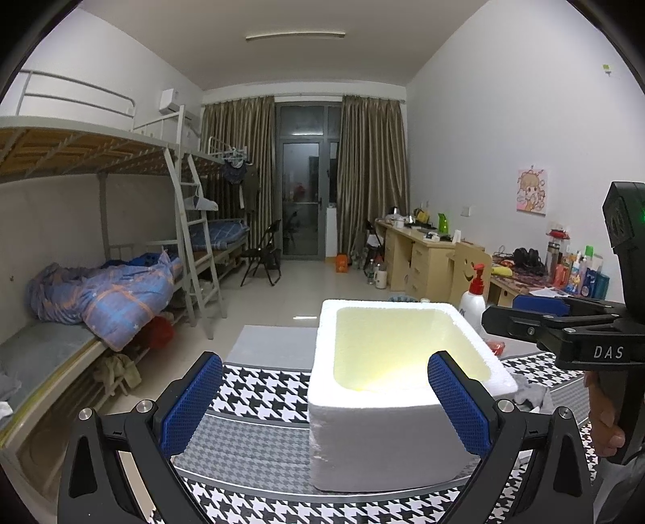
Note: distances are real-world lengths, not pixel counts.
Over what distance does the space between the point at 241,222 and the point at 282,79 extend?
99.72 inches

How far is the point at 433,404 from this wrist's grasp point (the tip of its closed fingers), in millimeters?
97

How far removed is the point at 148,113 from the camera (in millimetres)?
1877

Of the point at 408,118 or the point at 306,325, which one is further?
the point at 408,118

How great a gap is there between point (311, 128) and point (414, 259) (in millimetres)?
2838

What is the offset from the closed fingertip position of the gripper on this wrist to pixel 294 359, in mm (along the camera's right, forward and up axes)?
(-58, 324, -115)

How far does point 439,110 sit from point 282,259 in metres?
3.30

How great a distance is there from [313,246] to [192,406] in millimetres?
4075

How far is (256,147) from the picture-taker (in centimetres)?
337.2

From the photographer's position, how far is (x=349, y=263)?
12.527ft

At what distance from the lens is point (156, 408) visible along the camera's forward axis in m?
0.06

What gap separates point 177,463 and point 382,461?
0.25 m

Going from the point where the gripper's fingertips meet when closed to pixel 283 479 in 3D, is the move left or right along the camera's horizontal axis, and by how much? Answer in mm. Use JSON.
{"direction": "left", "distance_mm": 48}

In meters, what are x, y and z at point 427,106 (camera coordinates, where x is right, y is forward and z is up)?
(1.386, 2.519, 2.347)

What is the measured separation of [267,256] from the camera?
336.7 centimetres

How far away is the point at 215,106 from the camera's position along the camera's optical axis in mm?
3106

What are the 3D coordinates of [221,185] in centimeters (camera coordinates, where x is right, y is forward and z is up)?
(-165.8, 352.4, 152.2)

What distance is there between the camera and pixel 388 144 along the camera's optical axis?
3.42 m

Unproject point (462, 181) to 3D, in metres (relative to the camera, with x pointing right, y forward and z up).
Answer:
(1.390, 2.096, 1.000)

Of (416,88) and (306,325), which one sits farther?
(416,88)

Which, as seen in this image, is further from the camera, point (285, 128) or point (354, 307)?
point (285, 128)

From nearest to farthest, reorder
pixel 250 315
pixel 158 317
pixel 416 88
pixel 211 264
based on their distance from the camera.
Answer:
pixel 158 317
pixel 211 264
pixel 250 315
pixel 416 88

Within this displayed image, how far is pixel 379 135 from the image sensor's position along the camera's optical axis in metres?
3.37

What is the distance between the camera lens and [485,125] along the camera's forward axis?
1519 millimetres

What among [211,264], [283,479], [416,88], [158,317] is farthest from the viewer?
[416,88]

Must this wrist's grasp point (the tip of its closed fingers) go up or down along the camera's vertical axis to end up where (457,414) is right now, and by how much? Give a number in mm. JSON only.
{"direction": "down", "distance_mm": 17}

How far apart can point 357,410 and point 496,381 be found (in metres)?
0.12
